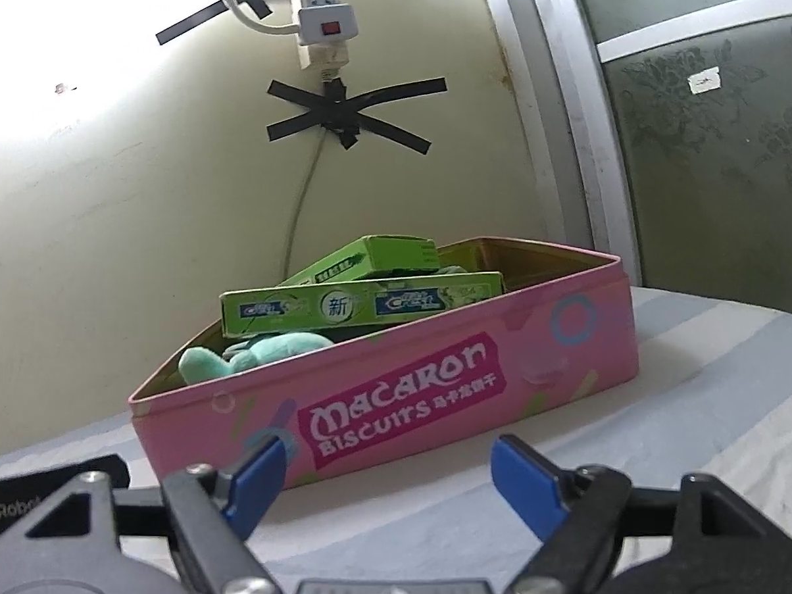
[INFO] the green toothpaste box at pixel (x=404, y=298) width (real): 0.03 m
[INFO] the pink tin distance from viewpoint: 0.24 m
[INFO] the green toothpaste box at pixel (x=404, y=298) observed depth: 0.33 m
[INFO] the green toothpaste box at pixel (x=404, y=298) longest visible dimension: 0.19 m
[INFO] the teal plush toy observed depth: 0.29 m
